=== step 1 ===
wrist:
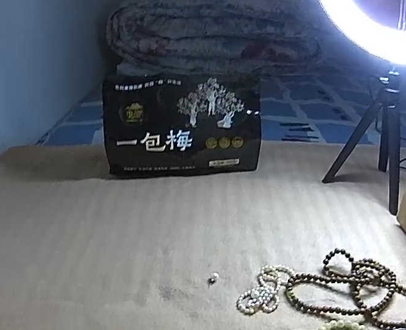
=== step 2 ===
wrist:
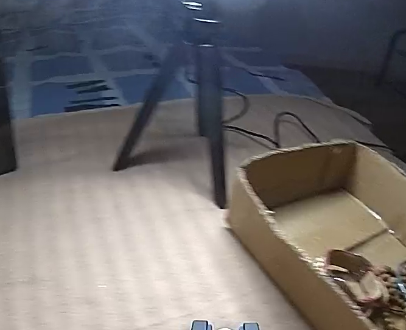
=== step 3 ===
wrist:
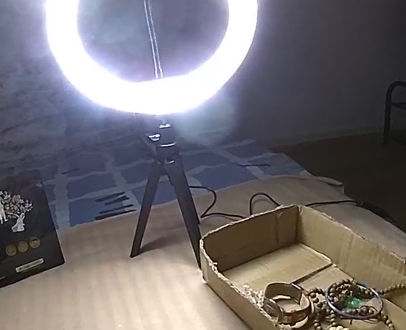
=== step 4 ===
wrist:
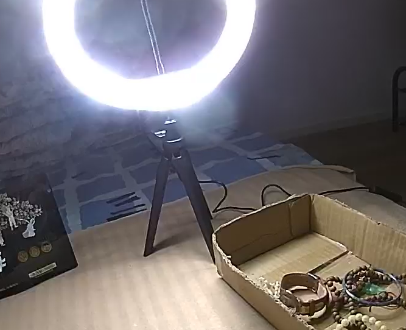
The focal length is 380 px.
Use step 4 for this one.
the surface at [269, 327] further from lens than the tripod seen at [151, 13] No.
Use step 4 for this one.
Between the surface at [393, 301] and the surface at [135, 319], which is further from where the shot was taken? The surface at [135, 319].
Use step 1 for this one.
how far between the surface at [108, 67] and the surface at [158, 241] About 98.8 centimeters.
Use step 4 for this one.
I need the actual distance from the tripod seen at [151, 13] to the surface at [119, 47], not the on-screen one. About 5.8 centimeters.
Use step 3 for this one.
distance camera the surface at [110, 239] About 60.1 centimeters.
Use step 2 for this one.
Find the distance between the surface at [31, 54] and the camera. About 72.1 centimeters.
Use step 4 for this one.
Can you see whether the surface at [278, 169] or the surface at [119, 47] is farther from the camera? The surface at [278, 169].
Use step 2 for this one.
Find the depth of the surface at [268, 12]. About 165.3 centimeters.
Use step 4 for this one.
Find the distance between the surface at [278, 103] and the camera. About 186.2 centimeters.
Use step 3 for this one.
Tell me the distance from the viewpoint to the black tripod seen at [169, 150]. About 51.0 centimeters.
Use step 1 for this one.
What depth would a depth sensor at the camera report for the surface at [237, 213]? About 48.9 centimeters.
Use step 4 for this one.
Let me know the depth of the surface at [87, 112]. About 117.9 centimeters.
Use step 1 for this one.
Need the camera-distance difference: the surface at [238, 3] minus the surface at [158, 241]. About 69.1 centimeters.
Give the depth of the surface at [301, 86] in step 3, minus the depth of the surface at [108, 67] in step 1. 59.1 centimeters.
